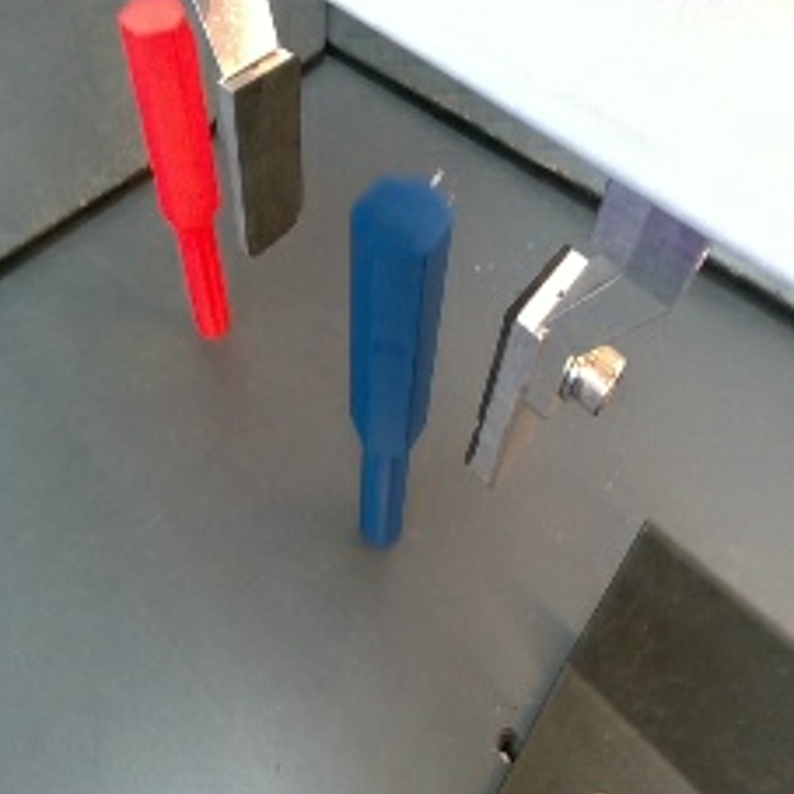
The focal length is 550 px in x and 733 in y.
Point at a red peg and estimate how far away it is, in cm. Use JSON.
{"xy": [166, 64], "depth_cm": 17.1}
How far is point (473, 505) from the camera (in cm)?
20.2
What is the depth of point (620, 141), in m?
0.067
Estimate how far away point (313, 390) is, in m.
0.230
